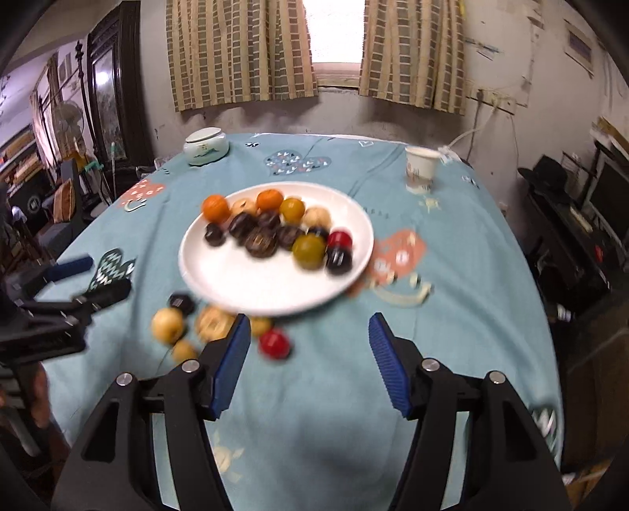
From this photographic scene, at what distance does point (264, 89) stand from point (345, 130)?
0.443 metres

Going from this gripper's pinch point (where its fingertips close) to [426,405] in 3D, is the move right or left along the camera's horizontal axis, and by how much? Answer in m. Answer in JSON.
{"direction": "right", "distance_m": 0.033}

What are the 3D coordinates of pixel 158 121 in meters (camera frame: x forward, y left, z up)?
(1.237, 1.064, 0.941)

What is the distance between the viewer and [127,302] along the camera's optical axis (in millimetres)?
257

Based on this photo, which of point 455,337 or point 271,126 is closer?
point 455,337

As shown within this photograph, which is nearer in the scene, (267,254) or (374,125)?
(267,254)

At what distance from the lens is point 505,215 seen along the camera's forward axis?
103.4 cm

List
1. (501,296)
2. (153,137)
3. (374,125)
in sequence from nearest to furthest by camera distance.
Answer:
(501,296)
(374,125)
(153,137)

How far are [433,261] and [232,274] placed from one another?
0.253 metres

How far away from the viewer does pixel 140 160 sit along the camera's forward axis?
1.291 m

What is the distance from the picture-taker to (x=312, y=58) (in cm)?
88.8

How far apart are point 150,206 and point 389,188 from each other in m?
0.511

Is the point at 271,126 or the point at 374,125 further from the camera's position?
the point at 271,126

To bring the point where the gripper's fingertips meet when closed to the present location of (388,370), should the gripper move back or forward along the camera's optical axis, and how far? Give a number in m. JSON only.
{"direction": "back", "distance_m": 0.045}

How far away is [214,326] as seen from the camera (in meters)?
0.215

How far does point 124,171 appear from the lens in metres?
1.255

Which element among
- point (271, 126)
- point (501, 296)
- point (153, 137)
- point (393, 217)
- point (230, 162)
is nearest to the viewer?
point (501, 296)

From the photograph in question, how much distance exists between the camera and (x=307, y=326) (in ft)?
0.787

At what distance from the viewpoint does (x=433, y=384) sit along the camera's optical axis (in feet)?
0.205

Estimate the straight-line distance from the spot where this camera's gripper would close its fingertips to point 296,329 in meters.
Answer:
0.117

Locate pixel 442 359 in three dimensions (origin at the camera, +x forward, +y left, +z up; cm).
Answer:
(19.8, -13.0, -10.1)

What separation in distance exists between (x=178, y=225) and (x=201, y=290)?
20.7 cm

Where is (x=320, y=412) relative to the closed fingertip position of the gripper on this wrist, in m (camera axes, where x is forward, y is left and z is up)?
(0.048, -0.007, -0.097)

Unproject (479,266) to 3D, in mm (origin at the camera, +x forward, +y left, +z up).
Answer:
(269, -226, -13)

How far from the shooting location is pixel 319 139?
64.0 cm

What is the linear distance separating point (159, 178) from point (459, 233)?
28.01 inches

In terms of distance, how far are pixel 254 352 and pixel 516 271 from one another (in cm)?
37.1
